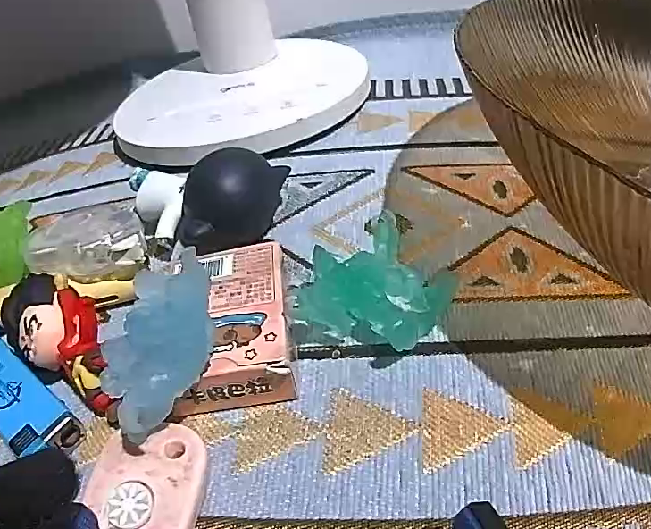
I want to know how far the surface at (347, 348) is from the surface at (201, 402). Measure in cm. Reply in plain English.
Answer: The actual distance between the surface at (347, 348) and the surface at (201, 402) is close to 4.9 centimeters.
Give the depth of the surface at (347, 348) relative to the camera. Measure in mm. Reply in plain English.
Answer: Along the camera's viewing axis, the surface at (347, 348) is 173 millimeters out.
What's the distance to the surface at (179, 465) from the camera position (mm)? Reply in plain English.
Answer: The surface at (179, 465) lies at roughly 136 millimeters from the camera.
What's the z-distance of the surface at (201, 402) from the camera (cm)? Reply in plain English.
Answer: The camera is separated from the surface at (201, 402) by 15.6 centimeters.
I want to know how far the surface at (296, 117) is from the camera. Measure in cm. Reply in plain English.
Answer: The surface at (296, 117) lies at roughly 26.9 centimeters from the camera.
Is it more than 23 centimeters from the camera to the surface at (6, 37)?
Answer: Yes
